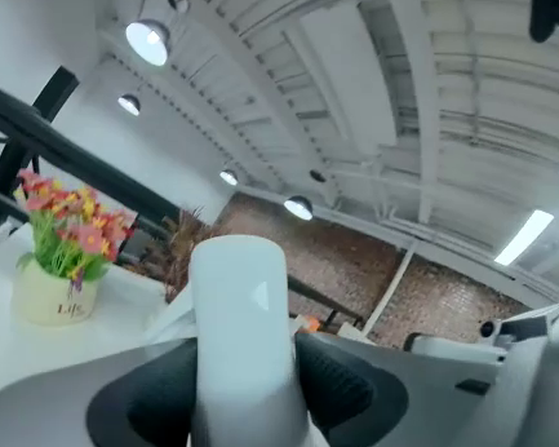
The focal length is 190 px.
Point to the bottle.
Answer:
(240,296)

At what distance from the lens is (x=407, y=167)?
3.200m

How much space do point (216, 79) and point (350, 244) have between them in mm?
5027

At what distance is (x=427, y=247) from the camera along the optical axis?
3889mm

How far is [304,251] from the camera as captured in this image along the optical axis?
5636 millimetres

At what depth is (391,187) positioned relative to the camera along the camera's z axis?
12.645 ft

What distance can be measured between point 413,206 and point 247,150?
4612 millimetres

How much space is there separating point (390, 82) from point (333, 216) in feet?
13.042

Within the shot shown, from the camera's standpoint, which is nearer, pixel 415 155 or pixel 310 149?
pixel 415 155

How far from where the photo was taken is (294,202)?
413.6 cm

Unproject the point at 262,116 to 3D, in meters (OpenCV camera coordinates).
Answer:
(-0.324, -2.388, 4.102)

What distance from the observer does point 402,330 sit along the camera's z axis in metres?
3.580

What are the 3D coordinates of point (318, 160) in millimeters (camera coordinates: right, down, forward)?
(924, -1475, 4548)

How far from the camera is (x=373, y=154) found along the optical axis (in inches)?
115.48

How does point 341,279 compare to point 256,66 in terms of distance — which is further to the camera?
point 341,279

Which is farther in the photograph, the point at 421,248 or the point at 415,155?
the point at 421,248

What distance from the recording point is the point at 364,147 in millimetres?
2906

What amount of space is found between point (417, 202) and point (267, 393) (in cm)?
467.7
